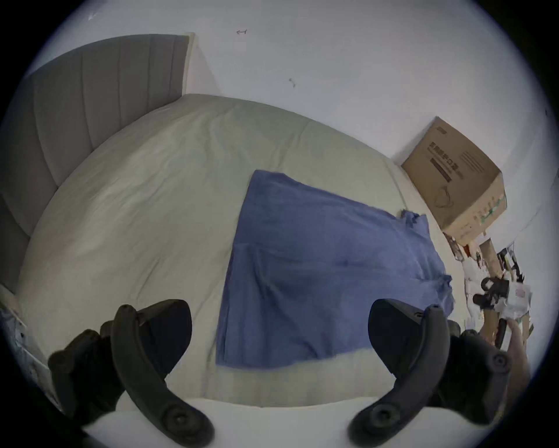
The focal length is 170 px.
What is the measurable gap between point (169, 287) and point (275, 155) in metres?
0.388

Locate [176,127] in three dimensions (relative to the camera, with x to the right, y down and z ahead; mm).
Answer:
(-320, -301, 392)

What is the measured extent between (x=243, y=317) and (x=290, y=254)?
0.119m

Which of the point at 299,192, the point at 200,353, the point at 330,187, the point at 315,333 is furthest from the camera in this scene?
the point at 330,187

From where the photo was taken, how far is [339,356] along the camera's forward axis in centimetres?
17.7

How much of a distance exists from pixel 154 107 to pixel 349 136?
3.345 ft

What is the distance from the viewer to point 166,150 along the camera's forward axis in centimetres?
31.8

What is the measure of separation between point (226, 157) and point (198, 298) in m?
0.307

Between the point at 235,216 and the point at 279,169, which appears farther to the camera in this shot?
the point at 279,169

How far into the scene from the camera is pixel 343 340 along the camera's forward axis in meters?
0.193

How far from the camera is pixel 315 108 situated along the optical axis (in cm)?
76.2

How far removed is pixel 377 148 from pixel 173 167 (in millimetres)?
1135

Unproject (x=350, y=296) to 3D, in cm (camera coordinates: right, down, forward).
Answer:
(11.7, 11.8, 24.3)

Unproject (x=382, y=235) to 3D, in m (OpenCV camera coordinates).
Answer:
(0.259, 0.028, 0.366)

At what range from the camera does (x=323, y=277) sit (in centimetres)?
25.1

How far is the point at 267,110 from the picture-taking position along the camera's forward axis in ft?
2.254

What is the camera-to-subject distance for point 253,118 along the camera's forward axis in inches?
22.15

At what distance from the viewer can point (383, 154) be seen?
91.2 centimetres

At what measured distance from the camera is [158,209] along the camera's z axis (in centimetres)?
23.1

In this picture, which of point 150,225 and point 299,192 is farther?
point 299,192

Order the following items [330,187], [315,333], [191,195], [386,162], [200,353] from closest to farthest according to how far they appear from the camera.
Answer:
1. [200,353]
2. [315,333]
3. [191,195]
4. [330,187]
5. [386,162]

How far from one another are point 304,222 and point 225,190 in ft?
0.524

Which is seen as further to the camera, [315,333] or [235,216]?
[235,216]
